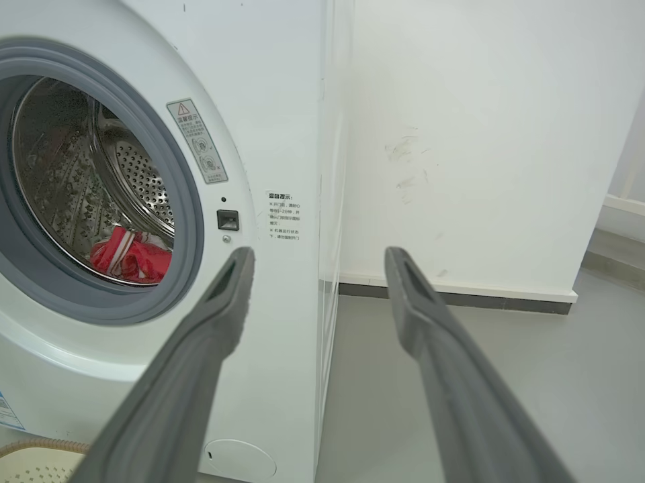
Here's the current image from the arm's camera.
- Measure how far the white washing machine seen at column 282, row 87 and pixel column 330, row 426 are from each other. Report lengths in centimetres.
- roughly 62.6 cm
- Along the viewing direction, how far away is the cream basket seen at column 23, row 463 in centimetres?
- The cream basket seen at column 23, row 463 sits about 44.0 cm away.
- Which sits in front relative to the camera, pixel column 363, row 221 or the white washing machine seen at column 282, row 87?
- It looks like the white washing machine seen at column 282, row 87 is nearer.
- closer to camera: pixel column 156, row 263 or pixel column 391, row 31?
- Pixel column 156, row 263 is nearer.
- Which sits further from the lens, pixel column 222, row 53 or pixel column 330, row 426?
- It's pixel column 330, row 426.
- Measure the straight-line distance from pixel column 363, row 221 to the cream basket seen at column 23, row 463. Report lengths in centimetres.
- Straight line: 83.7 cm.
